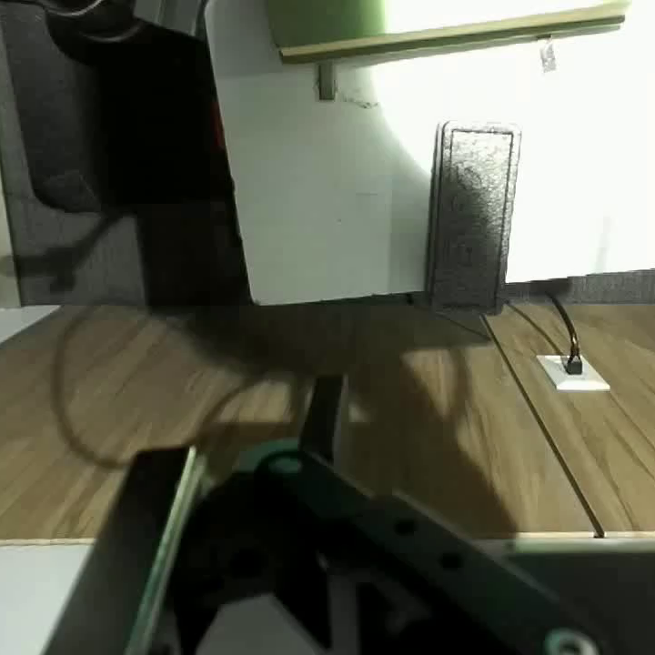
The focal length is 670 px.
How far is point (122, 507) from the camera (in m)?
0.099
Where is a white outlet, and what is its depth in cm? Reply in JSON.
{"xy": [580, 385], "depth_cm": 106.5}
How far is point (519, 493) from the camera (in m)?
0.755
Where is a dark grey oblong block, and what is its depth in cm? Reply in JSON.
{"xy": [475, 219], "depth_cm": 44.9}
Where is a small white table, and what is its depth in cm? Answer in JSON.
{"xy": [332, 219], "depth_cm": 45.5}
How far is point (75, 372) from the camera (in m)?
1.111
